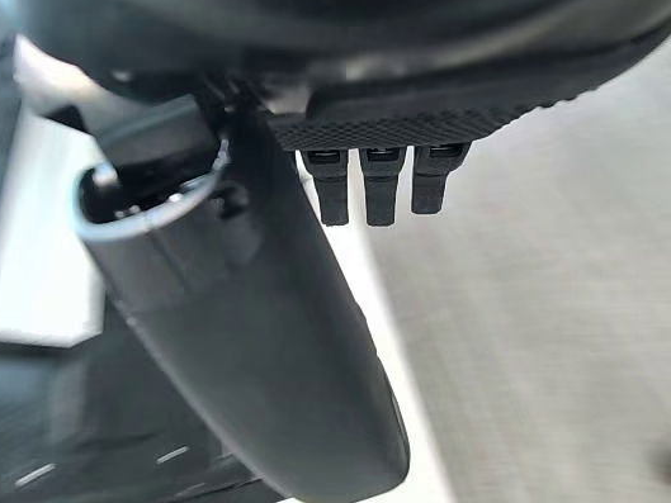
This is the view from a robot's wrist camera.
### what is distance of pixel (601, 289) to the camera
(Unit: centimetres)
That's 51.7 centimetres.

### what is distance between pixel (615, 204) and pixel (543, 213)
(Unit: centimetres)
That's roughly 9.8 centimetres.

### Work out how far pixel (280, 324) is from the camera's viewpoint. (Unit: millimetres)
That's 64 millimetres.

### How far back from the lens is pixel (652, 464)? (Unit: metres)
Estimated at 0.437 metres.

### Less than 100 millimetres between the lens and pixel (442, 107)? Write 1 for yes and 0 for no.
1

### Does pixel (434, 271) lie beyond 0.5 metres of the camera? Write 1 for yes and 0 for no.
1

